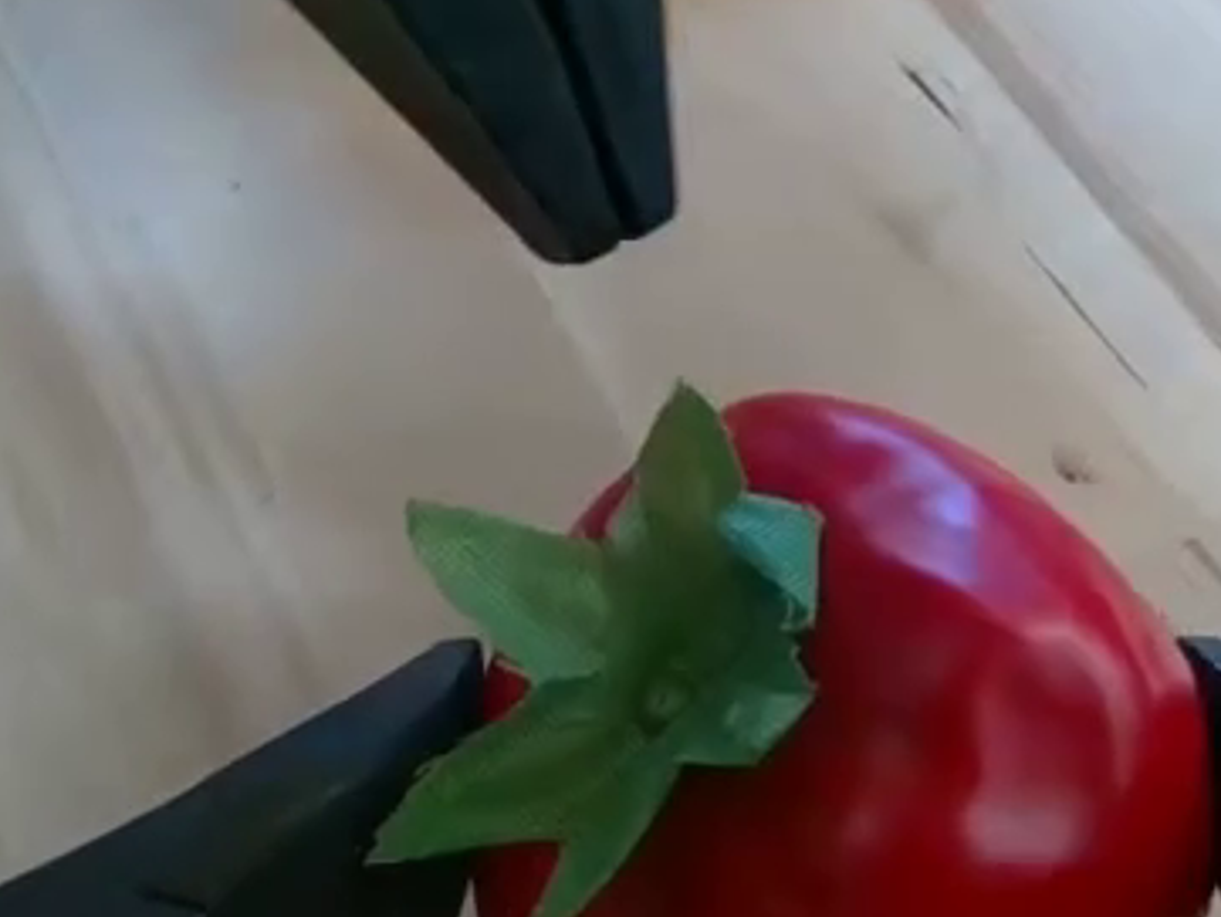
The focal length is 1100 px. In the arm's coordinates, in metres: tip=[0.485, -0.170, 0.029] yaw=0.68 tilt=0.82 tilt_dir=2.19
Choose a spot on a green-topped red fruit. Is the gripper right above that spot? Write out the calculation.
Green-topped red fruit: pixel (820, 790)
Spot straight below the gripper: (854, 687)
Error right in the image ≈ -0.008 m
Error up in the image ≈ -0.016 m
Image right, in the arm's axes = (cos(yaw), sin(yaw)) = (cos(0.68), sin(0.68)) = (0.778, 0.629)
Image up, in the arm's axes = (-sin(yaw), cos(yaw)) = (-0.629, 0.778)
Move = error right · image right + error up · image up = -0.008 · (0.778, 0.629) + (-0.016) · (-0.629, 0.778) = (0.004, -0.017) m
Target = tip + move = (0.485, -0.170) + (0.004, -0.017) = (0.489, -0.187) m
Distance to move = √(0.004² + (-0.017)²) = 0.017 m
Lined up (within 0.02 m)? 0.017 < 0.02, so yes
